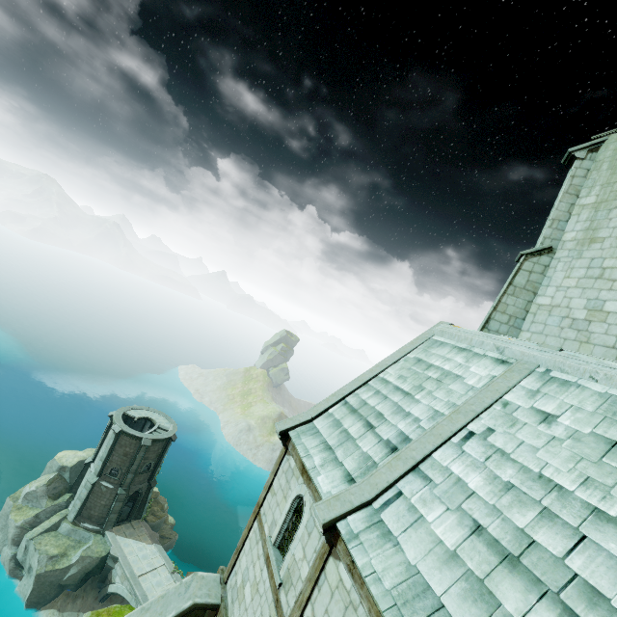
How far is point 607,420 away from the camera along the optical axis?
6.17 meters

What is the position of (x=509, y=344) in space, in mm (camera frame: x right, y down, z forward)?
(6083, 1094, 9336)

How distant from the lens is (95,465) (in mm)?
32594

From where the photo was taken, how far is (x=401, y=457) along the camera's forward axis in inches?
297

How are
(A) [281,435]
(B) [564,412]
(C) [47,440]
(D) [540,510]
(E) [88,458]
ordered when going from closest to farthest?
(D) [540,510] < (B) [564,412] < (A) [281,435] < (E) [88,458] < (C) [47,440]

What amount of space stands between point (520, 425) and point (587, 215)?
28.1ft

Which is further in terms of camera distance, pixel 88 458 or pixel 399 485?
pixel 88 458

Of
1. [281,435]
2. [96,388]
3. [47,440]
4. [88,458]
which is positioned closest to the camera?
[281,435]

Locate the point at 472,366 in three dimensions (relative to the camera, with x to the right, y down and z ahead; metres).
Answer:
(4.98, 1.77, 9.34)

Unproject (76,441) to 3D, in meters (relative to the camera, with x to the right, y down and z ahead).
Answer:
(-44.79, 25.61, 59.59)

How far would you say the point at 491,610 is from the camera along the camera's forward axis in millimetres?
4578

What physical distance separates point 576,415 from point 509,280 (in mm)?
6254

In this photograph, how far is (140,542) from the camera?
104 ft

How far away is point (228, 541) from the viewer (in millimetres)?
52562

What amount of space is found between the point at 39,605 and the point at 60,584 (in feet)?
6.23

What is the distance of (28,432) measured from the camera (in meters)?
57.6

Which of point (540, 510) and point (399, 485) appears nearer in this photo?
point (540, 510)

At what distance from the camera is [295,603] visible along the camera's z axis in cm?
720

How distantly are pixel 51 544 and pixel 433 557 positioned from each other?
39499 millimetres

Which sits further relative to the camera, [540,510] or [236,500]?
[236,500]

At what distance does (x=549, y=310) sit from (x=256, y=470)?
66.3 metres

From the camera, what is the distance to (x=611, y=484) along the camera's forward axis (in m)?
5.23

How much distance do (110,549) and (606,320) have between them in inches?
1636
